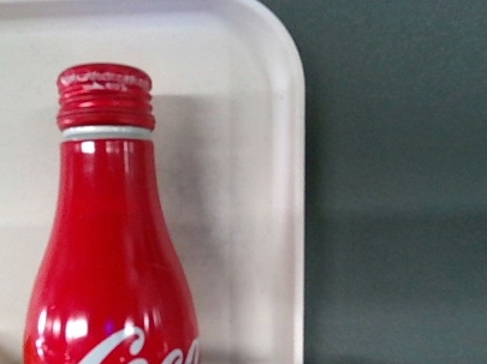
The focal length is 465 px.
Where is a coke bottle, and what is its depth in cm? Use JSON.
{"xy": [112, 329], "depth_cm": 11.9}
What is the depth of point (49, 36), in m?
0.17
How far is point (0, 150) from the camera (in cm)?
17.3
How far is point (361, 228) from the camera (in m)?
0.17
